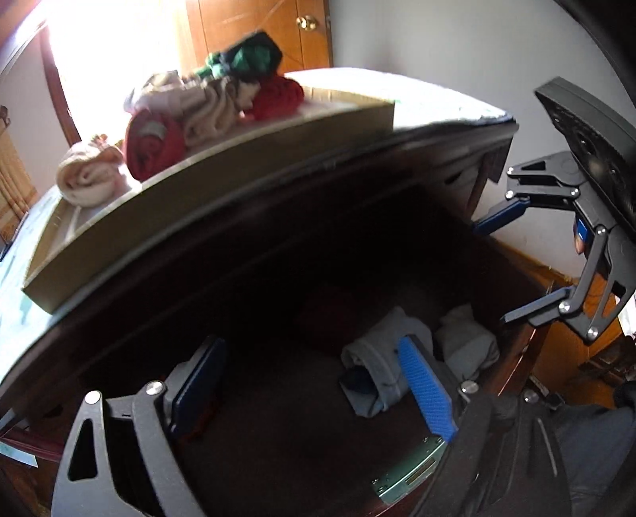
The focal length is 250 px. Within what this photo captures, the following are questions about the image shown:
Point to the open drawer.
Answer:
(512,358)

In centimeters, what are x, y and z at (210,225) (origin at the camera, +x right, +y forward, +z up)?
(-5.8, 13.3, 2.7)

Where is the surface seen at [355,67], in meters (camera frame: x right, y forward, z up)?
(0.183, 0.702, 0.815)

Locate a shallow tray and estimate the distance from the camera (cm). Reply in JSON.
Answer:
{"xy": [198, 207], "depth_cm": 12.5}

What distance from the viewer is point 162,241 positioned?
12.0 cm

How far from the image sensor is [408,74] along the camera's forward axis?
2.032 ft

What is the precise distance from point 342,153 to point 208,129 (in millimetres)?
130

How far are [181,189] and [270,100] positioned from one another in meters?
0.160

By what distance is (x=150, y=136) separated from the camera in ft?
0.481

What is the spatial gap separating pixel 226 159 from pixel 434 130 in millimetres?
213

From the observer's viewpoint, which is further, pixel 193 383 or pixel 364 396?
pixel 364 396

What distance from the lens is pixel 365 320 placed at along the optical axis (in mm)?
259

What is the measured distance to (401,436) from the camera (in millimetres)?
179

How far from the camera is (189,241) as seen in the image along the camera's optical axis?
12.9cm

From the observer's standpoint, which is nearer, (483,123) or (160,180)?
(160,180)

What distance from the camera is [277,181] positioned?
0.143 meters

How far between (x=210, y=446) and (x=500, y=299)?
352 millimetres

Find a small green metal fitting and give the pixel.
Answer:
[409,473]

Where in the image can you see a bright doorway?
(119, 43)

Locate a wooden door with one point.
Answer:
(258, 24)

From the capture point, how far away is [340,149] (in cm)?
15.5
